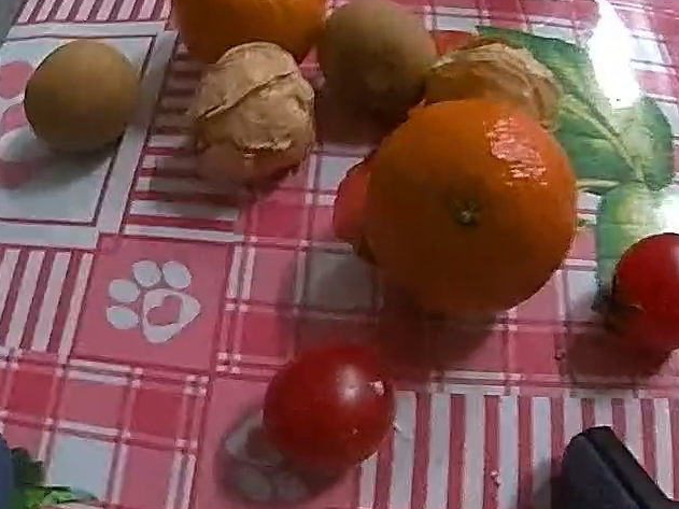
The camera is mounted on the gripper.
Toward which side of the frame must the cherry tomato near 333,398 be moved to get to the green-brown round fruit near 82,93? Say left or right.
Answer:
left
Answer down or up: on screen, which way is the cherry tomato near 333,398 from the green-brown round fruit near 82,93?
Answer:
down
Is the cherry tomato near 333,398 too wide for the fingers, given they open to 0.9cm? Write 1 for yes and 0 for no.
Answer:
1
Is the width of the green-brown round fruit near 82,93 shorter than 6cm? Write 1 for yes and 0 for no.
Answer:
1
